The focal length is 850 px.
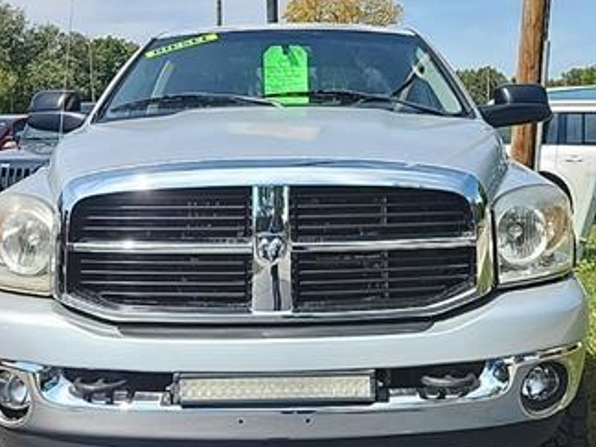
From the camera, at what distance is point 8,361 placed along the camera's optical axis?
249 cm

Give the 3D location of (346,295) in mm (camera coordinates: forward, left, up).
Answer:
(2462, -141, -204)

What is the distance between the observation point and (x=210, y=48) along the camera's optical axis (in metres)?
4.08

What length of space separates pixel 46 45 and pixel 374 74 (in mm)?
80460

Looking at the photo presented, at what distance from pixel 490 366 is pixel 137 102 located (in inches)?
83.1

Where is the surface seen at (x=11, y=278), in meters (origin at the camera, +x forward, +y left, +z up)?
(2.63, 0.87, -0.17)

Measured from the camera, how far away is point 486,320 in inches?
94.5

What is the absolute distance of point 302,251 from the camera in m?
2.43

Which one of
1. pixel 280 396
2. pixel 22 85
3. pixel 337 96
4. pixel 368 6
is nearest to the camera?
pixel 280 396

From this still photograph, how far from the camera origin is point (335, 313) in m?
2.43

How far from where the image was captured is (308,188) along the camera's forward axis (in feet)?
7.97

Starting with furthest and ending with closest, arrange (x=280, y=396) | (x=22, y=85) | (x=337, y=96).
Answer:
(x=22, y=85) > (x=337, y=96) > (x=280, y=396)

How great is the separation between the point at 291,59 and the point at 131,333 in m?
1.88

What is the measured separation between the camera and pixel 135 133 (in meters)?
3.06

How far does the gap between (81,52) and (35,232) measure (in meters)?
67.2

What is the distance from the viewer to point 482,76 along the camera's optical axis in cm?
7621

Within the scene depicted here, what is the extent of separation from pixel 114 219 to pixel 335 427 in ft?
2.81

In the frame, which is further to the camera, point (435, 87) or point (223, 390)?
point (435, 87)

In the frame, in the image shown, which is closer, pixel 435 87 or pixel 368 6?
pixel 435 87

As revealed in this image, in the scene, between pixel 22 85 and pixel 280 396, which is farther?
pixel 22 85

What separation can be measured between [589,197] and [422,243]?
175 inches

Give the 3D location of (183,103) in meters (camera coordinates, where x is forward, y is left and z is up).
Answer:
(3.68, 0.50, 0.52)

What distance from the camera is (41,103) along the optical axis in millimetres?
4345
